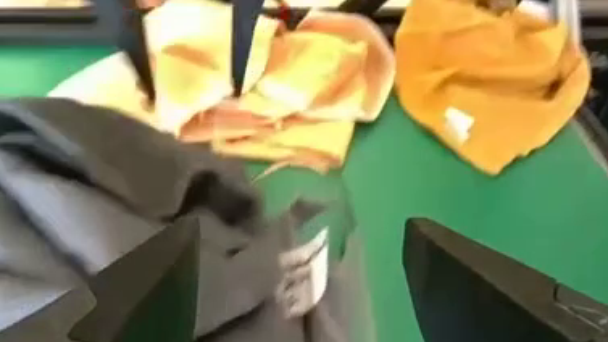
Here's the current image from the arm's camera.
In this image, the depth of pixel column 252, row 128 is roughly 45.7 cm.
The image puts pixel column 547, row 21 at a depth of 54.2 cm.
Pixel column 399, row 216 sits 41.5 cm from the camera.
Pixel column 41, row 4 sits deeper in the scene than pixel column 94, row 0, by 38.5 cm.
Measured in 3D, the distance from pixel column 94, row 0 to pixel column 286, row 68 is 27.8 cm.
